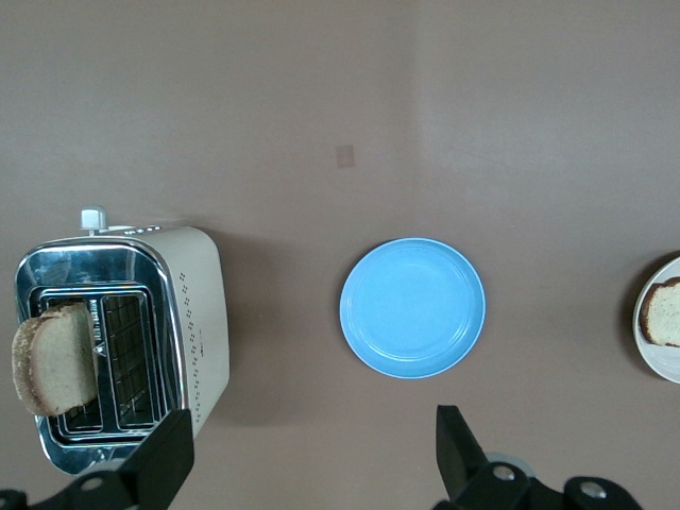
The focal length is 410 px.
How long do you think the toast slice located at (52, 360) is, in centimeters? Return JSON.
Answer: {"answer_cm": 9.8}
